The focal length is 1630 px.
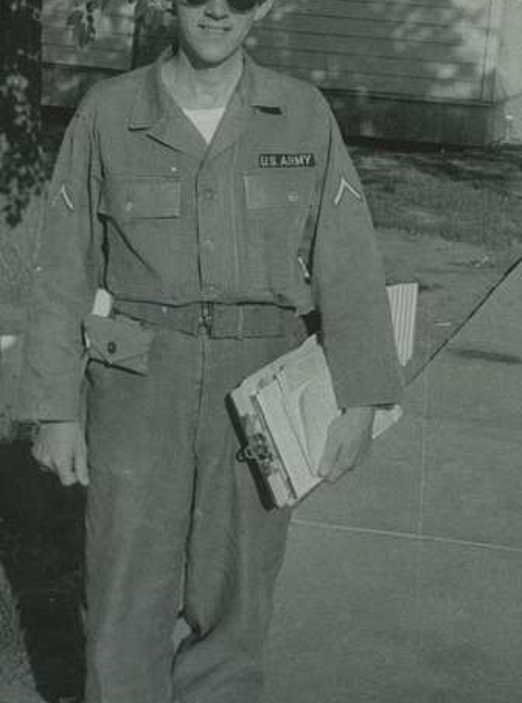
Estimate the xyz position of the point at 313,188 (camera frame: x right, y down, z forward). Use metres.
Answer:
(0.11, -0.35, 3.46)

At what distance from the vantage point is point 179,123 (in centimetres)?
337

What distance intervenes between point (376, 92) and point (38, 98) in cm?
968

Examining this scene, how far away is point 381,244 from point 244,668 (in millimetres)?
8523

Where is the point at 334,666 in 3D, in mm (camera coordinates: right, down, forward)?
(205, 876, 4551)

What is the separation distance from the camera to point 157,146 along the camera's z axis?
3.37 meters

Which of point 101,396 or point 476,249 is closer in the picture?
point 101,396

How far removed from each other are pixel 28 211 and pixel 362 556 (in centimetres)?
406

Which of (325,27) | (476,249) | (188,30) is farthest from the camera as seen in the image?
(325,27)

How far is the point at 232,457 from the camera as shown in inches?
136

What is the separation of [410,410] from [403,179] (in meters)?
8.40

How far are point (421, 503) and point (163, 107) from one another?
295cm

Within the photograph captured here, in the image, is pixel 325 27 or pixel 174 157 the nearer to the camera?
pixel 174 157

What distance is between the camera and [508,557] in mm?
5490

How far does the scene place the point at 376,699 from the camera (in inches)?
171

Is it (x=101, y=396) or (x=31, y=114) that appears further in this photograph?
(x=31, y=114)

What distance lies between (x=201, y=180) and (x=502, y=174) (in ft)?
43.1

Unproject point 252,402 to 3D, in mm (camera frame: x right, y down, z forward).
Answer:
(-18, 105, 3354)

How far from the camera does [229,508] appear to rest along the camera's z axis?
11.4 ft

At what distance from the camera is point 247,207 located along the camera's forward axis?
3380 millimetres

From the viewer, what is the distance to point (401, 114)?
17986 millimetres

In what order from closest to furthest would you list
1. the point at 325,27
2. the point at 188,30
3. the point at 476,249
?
the point at 188,30 → the point at 476,249 → the point at 325,27

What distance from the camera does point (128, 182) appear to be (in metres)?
3.38
